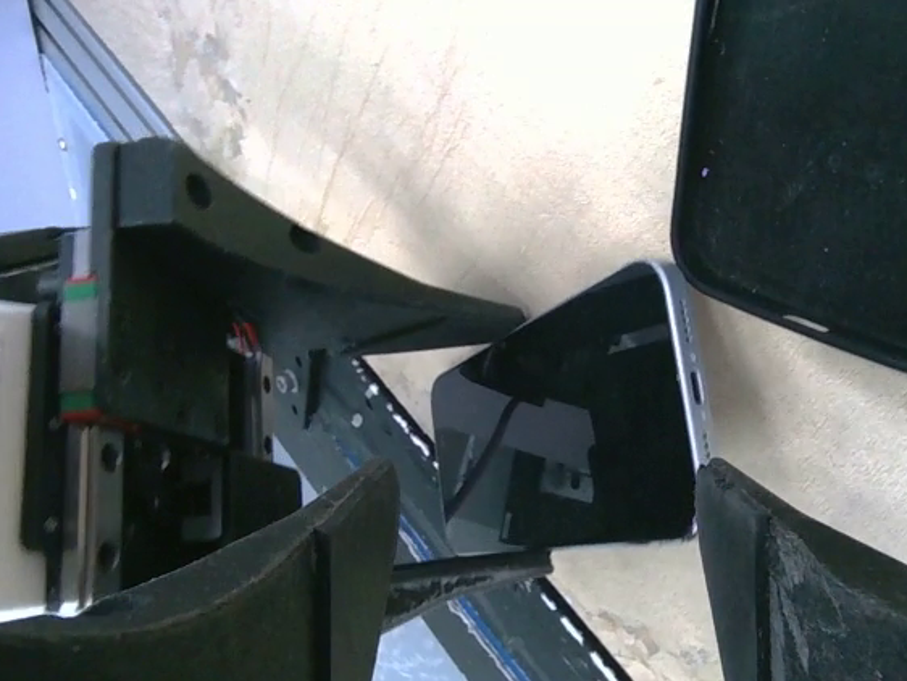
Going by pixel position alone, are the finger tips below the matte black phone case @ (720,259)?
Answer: Yes.
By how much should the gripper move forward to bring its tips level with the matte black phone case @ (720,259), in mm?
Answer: 53 mm.
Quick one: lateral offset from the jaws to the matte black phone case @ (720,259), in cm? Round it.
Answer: Right 4 cm.
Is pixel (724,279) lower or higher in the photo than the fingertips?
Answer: Higher.
